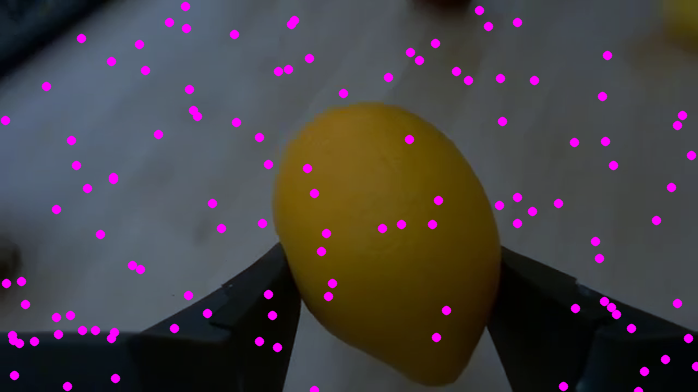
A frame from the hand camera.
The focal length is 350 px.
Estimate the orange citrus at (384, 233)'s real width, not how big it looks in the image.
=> roughly 2.3 inches
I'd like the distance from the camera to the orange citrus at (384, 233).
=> roughly 2.8 inches
